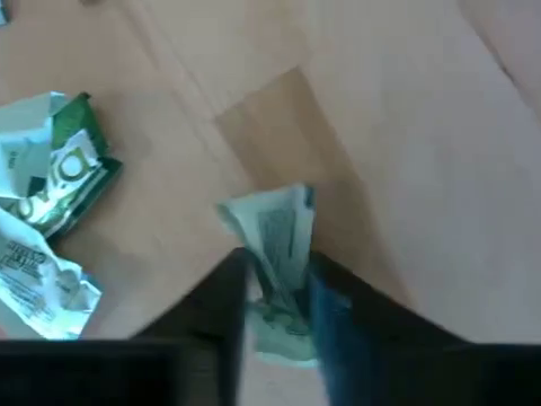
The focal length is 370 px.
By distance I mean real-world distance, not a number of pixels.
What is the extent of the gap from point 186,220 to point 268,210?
26 mm

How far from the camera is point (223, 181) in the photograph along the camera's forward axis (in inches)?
4.31

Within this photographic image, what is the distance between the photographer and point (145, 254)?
10.8 cm

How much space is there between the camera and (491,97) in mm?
111

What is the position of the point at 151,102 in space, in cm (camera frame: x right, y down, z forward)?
(-3.7, -3.1, 11.0)

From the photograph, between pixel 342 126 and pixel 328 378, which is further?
pixel 342 126

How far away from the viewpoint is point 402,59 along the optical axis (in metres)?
0.11

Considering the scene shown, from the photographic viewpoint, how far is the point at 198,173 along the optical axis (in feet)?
0.36

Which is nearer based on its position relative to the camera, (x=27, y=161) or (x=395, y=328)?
(x=395, y=328)

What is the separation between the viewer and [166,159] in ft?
0.36

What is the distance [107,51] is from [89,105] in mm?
20

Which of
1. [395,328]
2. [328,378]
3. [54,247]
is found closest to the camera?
[395,328]

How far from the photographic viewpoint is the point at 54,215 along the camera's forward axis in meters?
0.10

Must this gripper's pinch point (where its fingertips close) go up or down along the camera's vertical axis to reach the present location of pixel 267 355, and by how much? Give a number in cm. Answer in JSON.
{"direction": "down", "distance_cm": 2.3}

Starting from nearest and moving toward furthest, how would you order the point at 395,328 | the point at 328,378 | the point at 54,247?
the point at 395,328 < the point at 328,378 < the point at 54,247

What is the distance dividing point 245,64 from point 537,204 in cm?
9.5

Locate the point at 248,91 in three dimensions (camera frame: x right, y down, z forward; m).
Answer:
(-0.007, -0.034, 0.111)

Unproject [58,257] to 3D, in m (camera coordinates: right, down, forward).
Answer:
(-0.062, 0.016, 0.102)

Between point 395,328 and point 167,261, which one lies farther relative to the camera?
point 167,261

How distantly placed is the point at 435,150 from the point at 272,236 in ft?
0.18

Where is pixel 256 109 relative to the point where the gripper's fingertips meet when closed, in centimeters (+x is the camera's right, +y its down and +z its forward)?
(-0.7, -4.8, 0.1)

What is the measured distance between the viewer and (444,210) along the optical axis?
0.359 feet

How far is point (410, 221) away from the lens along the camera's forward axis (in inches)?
4.30

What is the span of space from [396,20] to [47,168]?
111 millimetres

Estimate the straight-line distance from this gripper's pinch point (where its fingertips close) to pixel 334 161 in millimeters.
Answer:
36

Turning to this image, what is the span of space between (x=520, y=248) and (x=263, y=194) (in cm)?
7.6

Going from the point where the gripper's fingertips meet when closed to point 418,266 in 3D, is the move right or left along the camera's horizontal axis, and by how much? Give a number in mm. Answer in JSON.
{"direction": "right", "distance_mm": 40}
